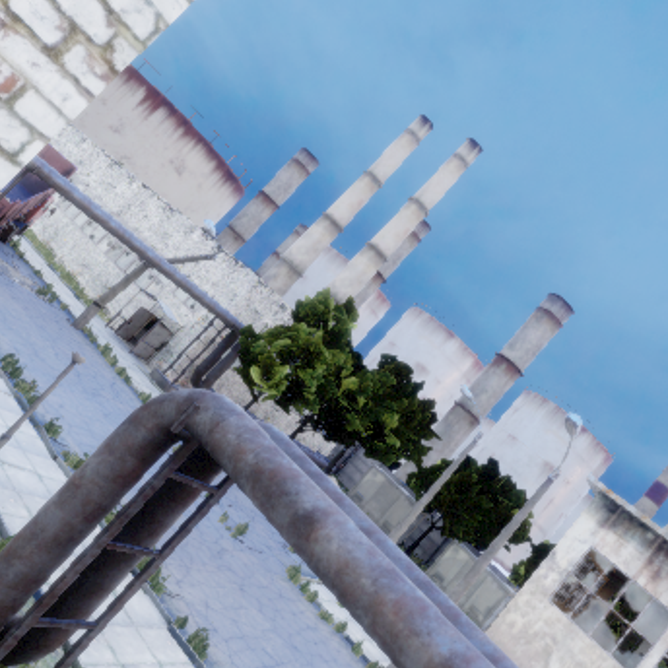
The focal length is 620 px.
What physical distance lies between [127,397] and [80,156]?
29116mm

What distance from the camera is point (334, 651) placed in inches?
749

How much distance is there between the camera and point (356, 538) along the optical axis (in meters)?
5.71

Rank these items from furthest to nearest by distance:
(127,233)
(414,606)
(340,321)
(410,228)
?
(410,228), (340,321), (127,233), (414,606)

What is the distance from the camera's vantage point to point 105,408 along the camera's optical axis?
2480 cm

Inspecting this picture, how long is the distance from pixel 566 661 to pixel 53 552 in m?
19.6

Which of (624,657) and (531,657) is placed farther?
(624,657)

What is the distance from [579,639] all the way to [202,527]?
13.7 meters

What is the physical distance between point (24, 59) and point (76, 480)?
4.47 meters

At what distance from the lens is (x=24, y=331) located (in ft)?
86.3

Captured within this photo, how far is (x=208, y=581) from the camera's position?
56.8 feet

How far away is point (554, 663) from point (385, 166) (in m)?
53.1

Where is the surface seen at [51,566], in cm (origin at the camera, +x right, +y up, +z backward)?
(-307, -264, -742)

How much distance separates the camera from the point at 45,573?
743 centimetres

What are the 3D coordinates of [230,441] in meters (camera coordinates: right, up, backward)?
(-1.02, -1.16, -6.73)

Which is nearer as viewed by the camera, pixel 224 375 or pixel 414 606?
pixel 414 606

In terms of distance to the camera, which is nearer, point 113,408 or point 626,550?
point 626,550

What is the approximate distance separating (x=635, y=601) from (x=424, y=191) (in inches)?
1628

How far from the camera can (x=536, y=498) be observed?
19.2 meters

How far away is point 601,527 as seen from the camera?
21.8 m

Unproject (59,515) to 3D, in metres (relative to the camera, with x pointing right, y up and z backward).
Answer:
(-2.93, -2.04, -7.34)

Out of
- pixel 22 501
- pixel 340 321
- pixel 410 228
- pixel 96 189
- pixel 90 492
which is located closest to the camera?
pixel 90 492

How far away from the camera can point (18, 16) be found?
4.60 m
